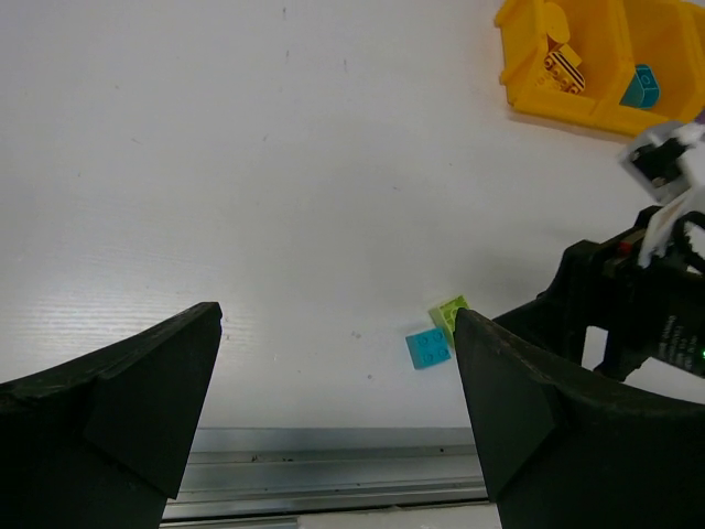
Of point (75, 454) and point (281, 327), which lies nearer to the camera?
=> point (75, 454)
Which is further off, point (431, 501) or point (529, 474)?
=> point (431, 501)
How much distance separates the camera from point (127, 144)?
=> 15.1 inches
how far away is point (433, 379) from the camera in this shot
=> 16.4 inches
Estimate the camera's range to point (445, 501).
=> 15.7 inches
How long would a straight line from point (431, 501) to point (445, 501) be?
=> 0.6 inches
